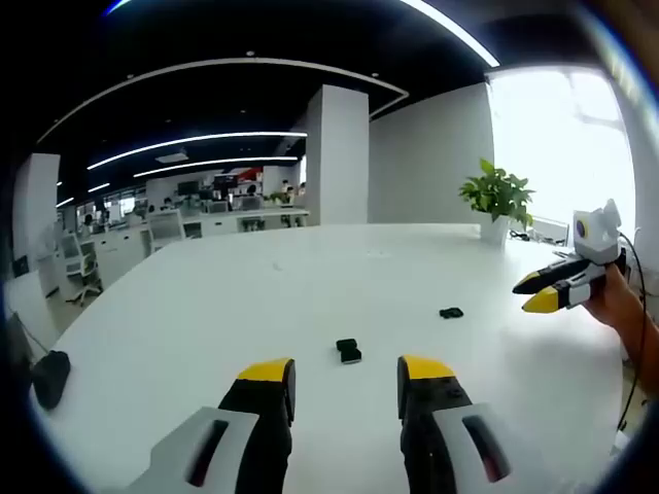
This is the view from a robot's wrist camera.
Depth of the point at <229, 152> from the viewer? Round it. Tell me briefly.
From the lens, the point at <229, 152> is about 407 cm away.
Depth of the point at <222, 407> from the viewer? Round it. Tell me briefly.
From the lens, the point at <222, 407> is about 6 cm away.
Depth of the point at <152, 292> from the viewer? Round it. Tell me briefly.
From the lens, the point at <152, 292> is about 30 cm away.
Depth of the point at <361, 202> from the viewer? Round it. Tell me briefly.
From the lens, the point at <361, 202> is about 238 cm away.
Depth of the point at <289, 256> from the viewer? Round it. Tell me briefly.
From the lens, the point at <289, 256> is about 53 cm away.
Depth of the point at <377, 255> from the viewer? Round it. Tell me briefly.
From the lens, the point at <377, 255> is about 54 cm away.
